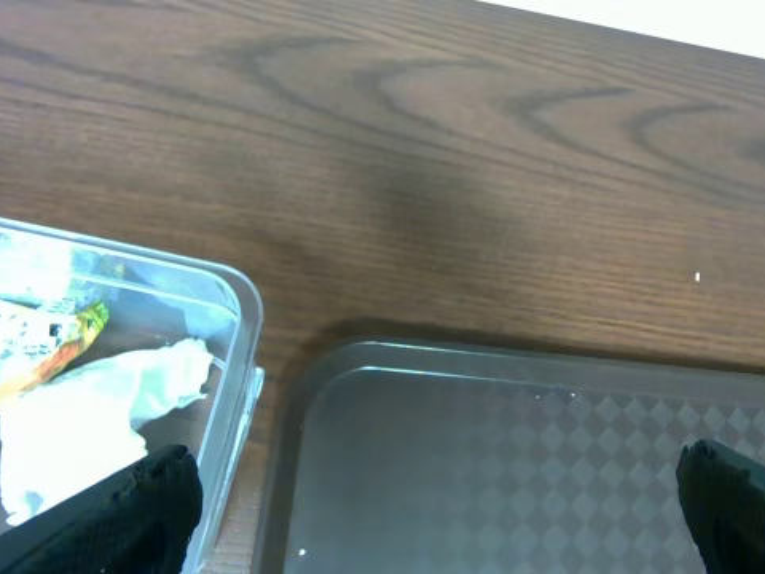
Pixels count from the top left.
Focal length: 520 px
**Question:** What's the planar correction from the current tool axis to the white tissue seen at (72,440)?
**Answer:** Move the gripper 16.1cm to the left and 8.9cm down.

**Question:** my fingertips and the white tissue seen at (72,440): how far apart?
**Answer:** 21.1cm away.

